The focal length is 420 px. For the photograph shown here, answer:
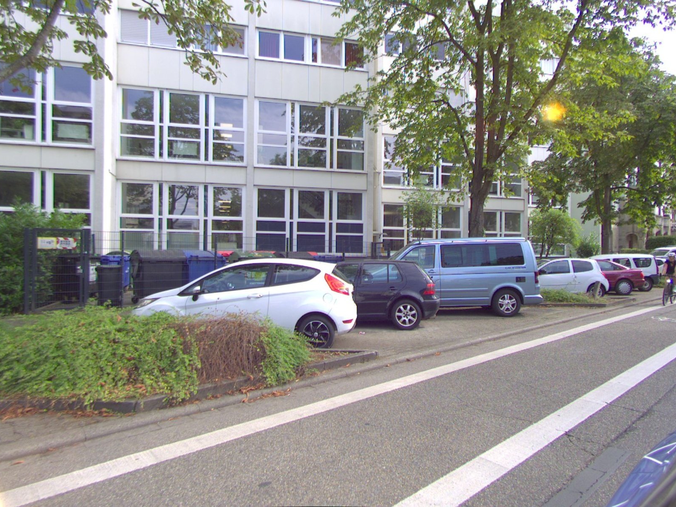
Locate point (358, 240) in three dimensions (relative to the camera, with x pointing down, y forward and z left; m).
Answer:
(-0.59, 19.29, -0.91)

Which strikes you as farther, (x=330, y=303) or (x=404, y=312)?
(x=404, y=312)

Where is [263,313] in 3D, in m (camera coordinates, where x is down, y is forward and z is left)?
(0.91, 6.58, 1.19)

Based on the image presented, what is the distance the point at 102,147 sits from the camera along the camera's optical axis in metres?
14.8

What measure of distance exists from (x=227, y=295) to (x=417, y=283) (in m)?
4.03

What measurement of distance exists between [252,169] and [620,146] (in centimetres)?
1772

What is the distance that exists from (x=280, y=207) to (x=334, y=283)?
54.1 ft

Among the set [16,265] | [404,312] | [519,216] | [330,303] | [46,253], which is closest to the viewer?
[330,303]

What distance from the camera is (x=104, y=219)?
592 inches

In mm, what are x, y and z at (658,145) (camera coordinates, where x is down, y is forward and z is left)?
(-4981, 20676, -15302)

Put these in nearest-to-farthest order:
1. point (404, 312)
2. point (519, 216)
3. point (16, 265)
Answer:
point (404, 312) < point (16, 265) < point (519, 216)

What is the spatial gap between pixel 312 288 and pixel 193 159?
503 inches

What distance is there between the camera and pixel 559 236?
97.2ft

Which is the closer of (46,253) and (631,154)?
(46,253)

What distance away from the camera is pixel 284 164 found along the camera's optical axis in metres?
18.3

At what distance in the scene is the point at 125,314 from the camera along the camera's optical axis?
5.21 meters

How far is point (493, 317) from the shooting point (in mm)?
10247

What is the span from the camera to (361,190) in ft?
63.2

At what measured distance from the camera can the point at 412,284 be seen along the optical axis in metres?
8.75

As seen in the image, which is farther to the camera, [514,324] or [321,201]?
[321,201]

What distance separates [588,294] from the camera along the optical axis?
43.3ft

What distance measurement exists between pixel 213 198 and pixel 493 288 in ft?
44.1

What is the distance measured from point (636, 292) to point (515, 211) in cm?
1254
